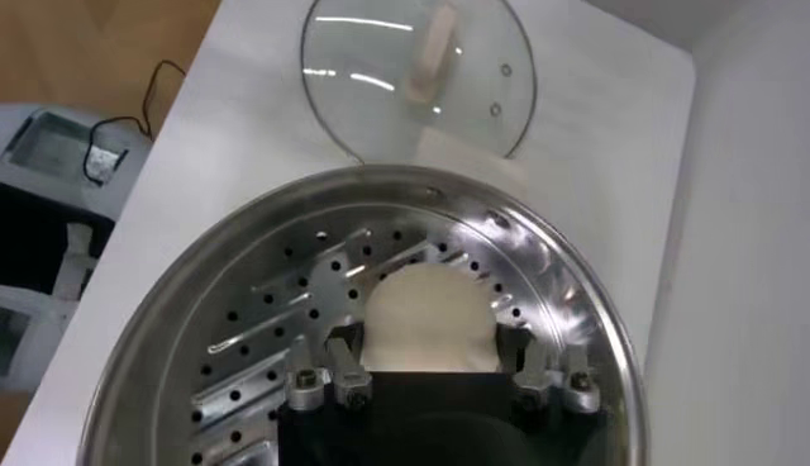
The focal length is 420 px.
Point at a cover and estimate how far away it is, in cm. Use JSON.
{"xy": [381, 63], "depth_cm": 47.3}
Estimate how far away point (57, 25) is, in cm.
110.7
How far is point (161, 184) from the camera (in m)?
0.413
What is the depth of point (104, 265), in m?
0.391
